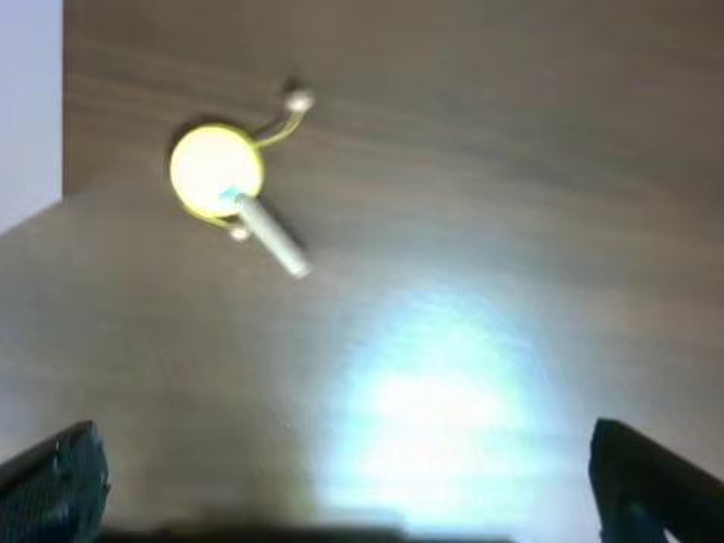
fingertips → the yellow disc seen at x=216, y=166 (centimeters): 22
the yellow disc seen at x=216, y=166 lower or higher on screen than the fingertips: higher
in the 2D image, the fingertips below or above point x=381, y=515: above
